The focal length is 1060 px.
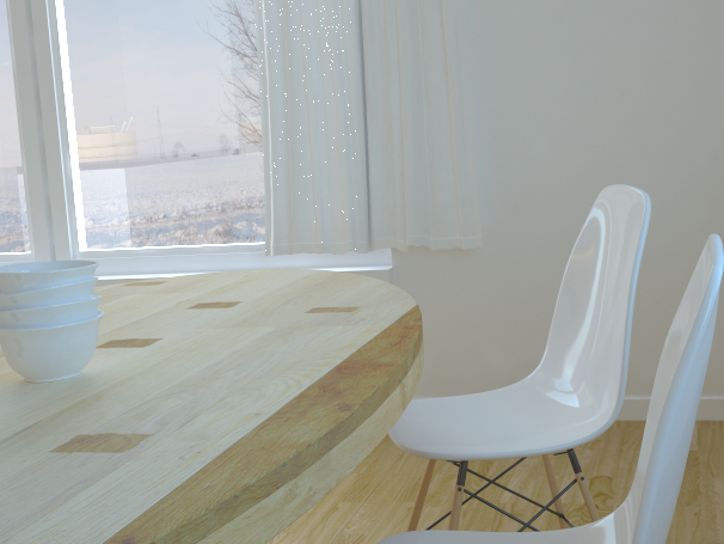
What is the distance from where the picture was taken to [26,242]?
4.23 meters

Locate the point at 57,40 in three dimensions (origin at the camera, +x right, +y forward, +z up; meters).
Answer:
(-1.14, 4.03, 0.87)

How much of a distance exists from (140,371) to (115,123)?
8.75 ft

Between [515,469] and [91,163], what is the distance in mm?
2016

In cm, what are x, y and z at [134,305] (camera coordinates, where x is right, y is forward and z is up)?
(-45, 213, -6)

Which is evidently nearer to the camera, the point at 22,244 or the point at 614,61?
the point at 614,61

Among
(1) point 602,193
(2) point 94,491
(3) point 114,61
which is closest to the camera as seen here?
(2) point 94,491

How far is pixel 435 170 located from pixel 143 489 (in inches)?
102

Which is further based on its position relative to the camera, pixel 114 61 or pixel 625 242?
pixel 114 61

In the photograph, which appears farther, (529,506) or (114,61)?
(114,61)

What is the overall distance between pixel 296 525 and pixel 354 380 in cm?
161

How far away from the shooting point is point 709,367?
344 cm

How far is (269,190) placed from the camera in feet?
12.3

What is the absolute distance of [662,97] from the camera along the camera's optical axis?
11.0 ft

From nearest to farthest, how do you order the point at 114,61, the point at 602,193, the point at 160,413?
the point at 160,413 < the point at 602,193 < the point at 114,61

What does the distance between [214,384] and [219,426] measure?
21 cm

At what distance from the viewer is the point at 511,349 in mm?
3624

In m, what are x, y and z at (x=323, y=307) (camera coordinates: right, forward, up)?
(-0.07, 1.93, -0.06)

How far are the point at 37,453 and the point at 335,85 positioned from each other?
2.51 m

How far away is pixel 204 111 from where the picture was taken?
3.92 metres

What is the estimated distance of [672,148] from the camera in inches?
132

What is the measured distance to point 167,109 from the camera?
13.0 ft

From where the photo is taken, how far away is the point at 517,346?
3614 millimetres
